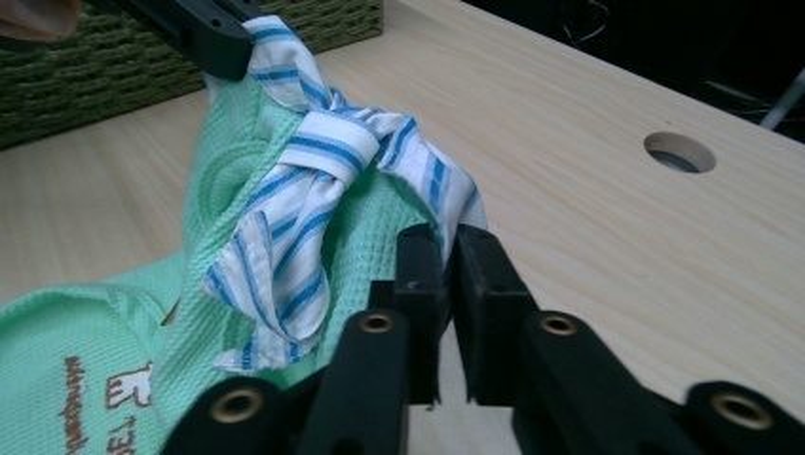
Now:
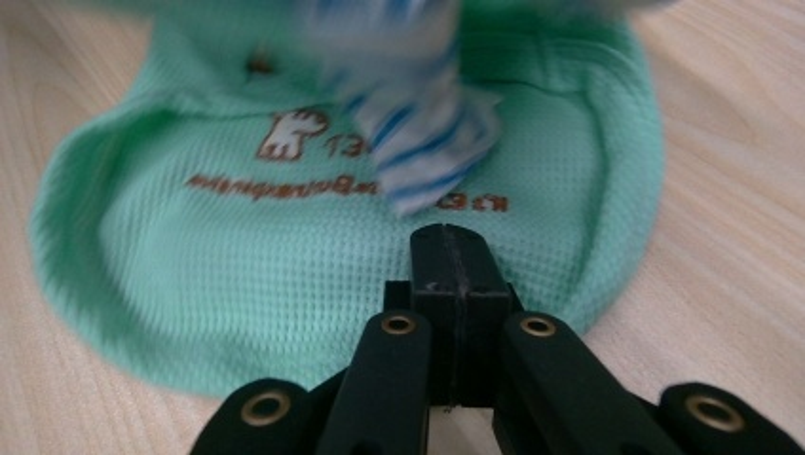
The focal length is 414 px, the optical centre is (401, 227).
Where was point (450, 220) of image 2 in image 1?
out of view
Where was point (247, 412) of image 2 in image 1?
on the gripper
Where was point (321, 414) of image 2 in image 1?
on the gripper
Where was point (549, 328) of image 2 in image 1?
on the gripper
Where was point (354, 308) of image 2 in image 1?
out of view
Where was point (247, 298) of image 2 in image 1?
out of view
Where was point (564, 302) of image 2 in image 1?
out of view
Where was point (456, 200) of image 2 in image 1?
out of view
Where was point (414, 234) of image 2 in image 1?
on the gripper
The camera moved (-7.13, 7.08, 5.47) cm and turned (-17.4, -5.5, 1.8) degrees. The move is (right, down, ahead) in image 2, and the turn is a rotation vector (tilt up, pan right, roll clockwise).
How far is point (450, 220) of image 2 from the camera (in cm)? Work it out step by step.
In image 1: out of view, so can't triangulate
Depth by eye ~ 9.8 cm
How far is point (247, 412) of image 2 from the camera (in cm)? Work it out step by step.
In image 1: it moves with the camera, so can't triangulate
Depth by eye ~ 5.5 cm
